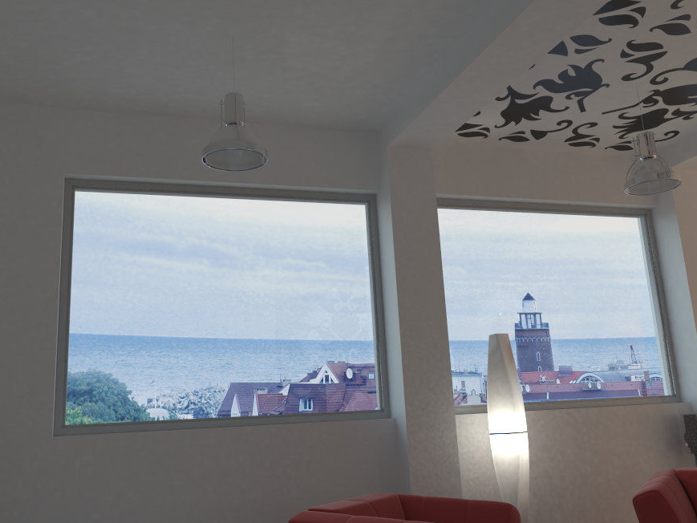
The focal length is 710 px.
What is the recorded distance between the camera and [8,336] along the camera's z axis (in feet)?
15.3

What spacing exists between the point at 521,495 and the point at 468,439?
594mm

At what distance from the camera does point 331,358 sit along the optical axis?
5.47 metres

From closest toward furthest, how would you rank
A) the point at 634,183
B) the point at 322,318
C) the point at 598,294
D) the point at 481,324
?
1. the point at 634,183
2. the point at 322,318
3. the point at 481,324
4. the point at 598,294

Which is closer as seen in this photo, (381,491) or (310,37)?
(310,37)

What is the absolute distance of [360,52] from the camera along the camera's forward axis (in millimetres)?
4554

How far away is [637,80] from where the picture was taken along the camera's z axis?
5179 millimetres

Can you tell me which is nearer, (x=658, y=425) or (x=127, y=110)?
(x=127, y=110)

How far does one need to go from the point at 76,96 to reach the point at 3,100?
1.69 feet

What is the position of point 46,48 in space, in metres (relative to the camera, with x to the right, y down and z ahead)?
(-1.84, -1.30, 4.30)

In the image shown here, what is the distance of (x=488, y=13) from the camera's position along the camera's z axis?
417cm

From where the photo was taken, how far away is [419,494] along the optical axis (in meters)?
5.12

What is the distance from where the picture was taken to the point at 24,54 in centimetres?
435

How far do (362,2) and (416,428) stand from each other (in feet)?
9.77

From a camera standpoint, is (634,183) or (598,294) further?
(598,294)

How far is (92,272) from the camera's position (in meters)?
5.04

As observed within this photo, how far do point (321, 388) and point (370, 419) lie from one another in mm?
433

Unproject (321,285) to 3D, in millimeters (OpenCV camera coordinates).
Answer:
(-214, 185, 5575)

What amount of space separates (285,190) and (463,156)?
1.60 meters

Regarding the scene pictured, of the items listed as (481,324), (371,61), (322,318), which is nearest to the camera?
(371,61)

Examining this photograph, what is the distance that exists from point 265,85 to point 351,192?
4.09 feet

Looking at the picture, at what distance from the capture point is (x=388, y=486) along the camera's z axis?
5.26m

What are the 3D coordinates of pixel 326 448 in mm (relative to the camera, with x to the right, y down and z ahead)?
(-157, 1353, 5179)
